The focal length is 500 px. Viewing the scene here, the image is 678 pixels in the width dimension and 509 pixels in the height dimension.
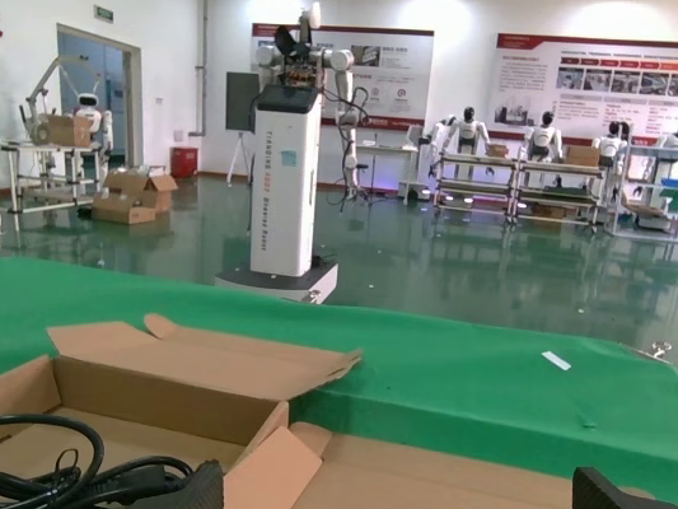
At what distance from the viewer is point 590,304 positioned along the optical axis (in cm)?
332.9

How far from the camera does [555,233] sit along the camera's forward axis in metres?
5.386

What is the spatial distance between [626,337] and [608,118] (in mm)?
4172

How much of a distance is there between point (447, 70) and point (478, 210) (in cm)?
183.6

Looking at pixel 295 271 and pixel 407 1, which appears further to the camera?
pixel 407 1

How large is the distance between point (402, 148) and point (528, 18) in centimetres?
216.8

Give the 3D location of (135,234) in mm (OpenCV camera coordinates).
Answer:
(-1760, -169, 4395)

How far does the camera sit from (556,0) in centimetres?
593.0

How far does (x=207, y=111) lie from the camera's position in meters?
7.149

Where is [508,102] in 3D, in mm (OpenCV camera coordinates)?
(2131, -1913, 6230)

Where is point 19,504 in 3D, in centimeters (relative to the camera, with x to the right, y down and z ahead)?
(-20.4, 16.0, 31.9)

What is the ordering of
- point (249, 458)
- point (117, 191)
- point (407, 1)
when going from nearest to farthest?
1. point (249, 458)
2. point (117, 191)
3. point (407, 1)

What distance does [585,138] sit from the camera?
607.2 cm

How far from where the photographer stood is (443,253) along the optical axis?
433.8cm

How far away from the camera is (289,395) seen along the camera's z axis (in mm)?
459

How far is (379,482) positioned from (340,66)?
2.491m

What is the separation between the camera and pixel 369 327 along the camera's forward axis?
74.2cm

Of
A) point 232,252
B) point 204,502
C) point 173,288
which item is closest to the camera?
point 204,502

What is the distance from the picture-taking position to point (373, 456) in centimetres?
44.5

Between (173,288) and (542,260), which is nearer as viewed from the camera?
(173,288)

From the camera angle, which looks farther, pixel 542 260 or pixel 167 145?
pixel 167 145

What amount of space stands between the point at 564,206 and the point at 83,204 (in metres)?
5.308

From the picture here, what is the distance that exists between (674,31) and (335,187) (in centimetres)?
441.6
